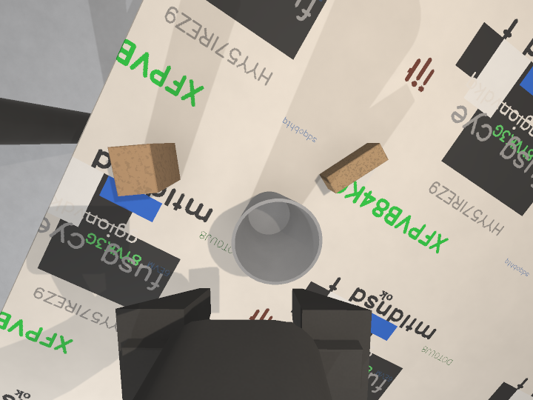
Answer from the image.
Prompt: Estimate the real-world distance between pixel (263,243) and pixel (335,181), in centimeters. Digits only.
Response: 10.9

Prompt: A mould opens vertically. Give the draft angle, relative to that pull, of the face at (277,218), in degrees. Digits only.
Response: 90

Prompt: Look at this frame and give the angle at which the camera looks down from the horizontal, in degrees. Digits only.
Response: 77

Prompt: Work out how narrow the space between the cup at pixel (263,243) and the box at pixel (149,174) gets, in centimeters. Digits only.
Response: 7.5

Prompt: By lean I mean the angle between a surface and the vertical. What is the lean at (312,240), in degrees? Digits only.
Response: 7

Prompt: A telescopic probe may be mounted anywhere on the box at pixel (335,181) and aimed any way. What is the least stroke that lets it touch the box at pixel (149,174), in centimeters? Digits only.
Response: 16.8

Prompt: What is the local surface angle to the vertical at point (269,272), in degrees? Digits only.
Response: 8

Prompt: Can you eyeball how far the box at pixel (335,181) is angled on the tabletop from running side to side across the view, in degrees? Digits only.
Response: 33

